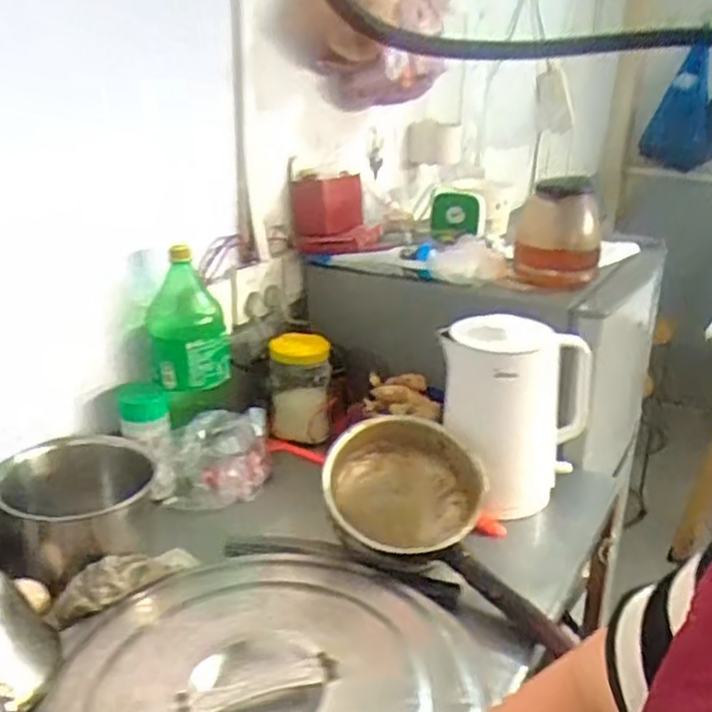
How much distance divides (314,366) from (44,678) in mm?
593

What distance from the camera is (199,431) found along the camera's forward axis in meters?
0.973

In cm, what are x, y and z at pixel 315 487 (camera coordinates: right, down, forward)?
(-5.8, 18.8, 107.9)

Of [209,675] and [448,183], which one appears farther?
[448,183]

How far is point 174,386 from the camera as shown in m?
1.022

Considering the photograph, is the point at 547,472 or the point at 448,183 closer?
the point at 547,472

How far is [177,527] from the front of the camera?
3.236ft

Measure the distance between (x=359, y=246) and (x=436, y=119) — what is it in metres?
0.385

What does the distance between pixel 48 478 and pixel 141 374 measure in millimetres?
231

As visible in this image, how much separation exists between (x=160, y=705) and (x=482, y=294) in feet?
2.476

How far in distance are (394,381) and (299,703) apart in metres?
0.544

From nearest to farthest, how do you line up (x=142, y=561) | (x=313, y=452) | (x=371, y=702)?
(x=371, y=702) → (x=142, y=561) → (x=313, y=452)

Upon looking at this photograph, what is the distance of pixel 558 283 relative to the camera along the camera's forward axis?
1132 millimetres

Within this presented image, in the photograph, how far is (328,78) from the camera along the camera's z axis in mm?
1150

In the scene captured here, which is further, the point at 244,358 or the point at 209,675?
the point at 244,358

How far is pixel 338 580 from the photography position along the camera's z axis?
0.823 m

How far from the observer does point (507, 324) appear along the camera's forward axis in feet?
3.224

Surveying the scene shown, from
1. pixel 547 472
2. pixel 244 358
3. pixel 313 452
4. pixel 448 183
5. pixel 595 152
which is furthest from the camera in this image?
pixel 595 152

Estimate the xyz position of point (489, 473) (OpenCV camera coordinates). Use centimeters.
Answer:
(16.9, 14.8, 95.3)

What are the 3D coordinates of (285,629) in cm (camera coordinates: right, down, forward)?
(-6.8, 26.6, 73.1)

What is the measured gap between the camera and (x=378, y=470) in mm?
977

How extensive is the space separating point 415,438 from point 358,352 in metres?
0.266

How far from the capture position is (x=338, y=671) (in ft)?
2.212
